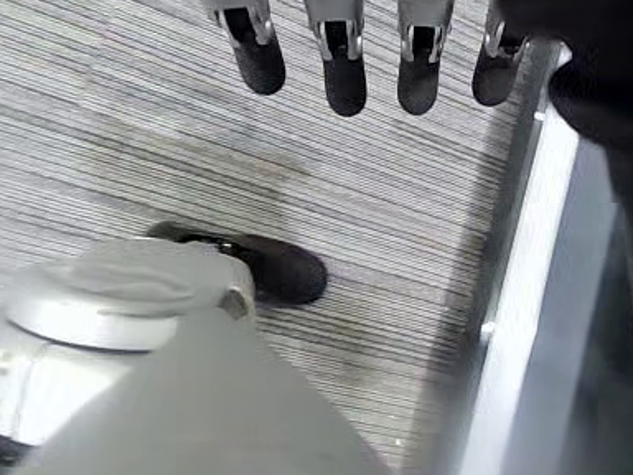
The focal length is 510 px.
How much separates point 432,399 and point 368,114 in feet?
1.032

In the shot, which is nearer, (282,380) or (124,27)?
(282,380)

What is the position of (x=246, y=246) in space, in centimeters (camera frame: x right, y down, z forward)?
(-6.6, 0.8, 51.9)

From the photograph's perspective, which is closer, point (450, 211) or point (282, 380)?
point (282, 380)

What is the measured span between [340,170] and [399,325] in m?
0.176

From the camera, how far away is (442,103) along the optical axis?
0.545 metres

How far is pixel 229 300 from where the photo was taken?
241 millimetres

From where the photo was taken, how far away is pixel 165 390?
0.109 metres

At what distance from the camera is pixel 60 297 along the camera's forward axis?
0.181 m

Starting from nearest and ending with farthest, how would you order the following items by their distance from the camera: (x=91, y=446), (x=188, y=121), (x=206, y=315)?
(x=91, y=446) → (x=206, y=315) → (x=188, y=121)

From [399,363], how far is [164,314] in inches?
15.86

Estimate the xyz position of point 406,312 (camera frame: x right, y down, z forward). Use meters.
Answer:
(0.097, 0.080, 0.549)

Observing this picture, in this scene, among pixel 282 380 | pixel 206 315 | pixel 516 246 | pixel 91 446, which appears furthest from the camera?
pixel 516 246

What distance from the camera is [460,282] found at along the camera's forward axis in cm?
55.8

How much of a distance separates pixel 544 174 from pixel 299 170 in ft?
0.785

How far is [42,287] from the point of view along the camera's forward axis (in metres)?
0.184

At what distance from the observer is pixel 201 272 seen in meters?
0.244

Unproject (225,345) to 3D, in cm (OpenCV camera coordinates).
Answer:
(-2.4, 2.9, 14.9)

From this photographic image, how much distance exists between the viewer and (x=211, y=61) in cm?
51.0

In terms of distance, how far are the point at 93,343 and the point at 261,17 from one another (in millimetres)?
112

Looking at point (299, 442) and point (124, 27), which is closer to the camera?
point (299, 442)

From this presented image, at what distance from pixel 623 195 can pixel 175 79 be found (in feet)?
1.632

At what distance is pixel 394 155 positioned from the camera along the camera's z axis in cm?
53.9
